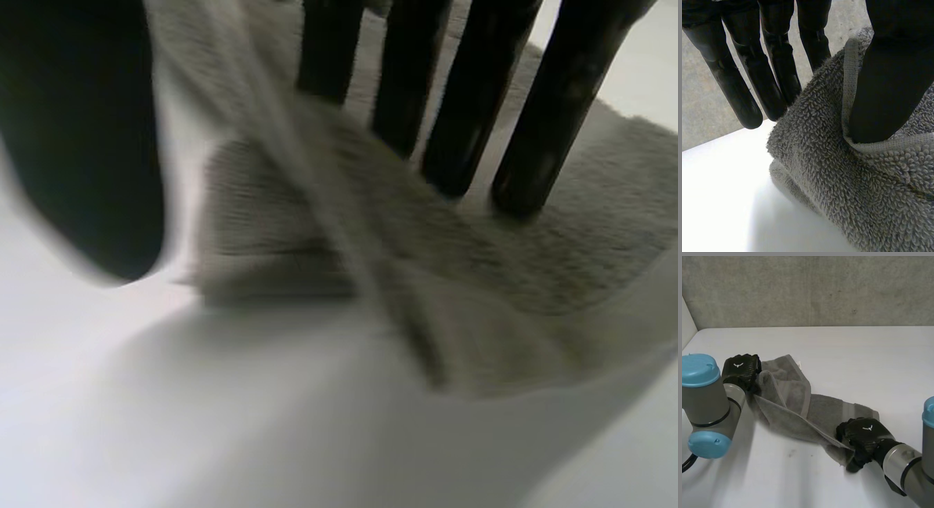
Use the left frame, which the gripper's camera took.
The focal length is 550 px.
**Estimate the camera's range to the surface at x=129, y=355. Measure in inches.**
6.3 in

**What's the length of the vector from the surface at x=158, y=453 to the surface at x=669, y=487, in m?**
0.132 m

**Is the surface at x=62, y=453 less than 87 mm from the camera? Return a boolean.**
false

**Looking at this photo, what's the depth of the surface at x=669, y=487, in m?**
0.140 m

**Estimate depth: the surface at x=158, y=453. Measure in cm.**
14.1 cm

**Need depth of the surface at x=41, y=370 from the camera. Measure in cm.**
15.5 cm

